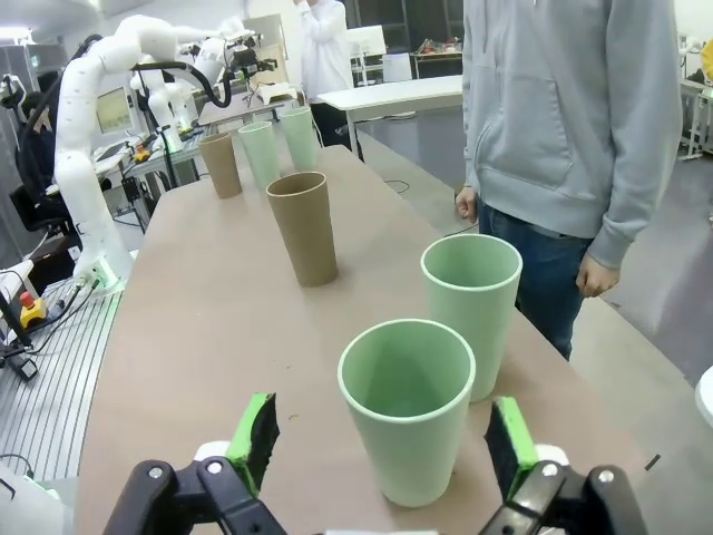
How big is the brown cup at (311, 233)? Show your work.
True size ~ 17.2 cm
Edge pixels: (292, 175), (328, 282)
Size in pixels = sqrt((328 - 292)**2 + (282 - 175)**2) = 113 px
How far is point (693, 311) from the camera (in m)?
1.506
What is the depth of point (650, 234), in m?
2.098
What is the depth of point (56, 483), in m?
0.481
